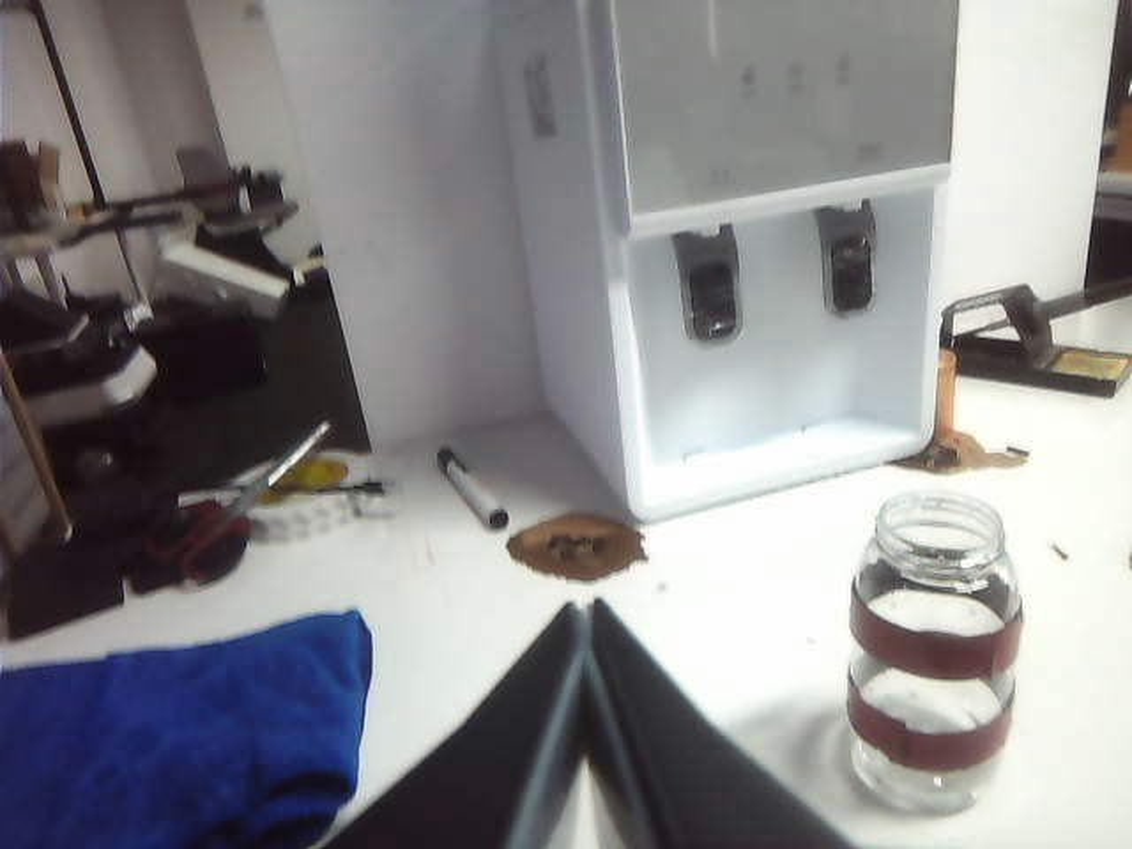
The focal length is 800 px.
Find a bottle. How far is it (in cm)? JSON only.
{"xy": [938, 602], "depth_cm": 30.7}
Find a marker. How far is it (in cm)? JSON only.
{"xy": [481, 503], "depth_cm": 63.8}
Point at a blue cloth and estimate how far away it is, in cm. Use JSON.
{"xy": [221, 743], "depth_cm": 39.6}
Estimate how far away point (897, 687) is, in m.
0.322
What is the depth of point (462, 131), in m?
0.716
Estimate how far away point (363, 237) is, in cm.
72.8
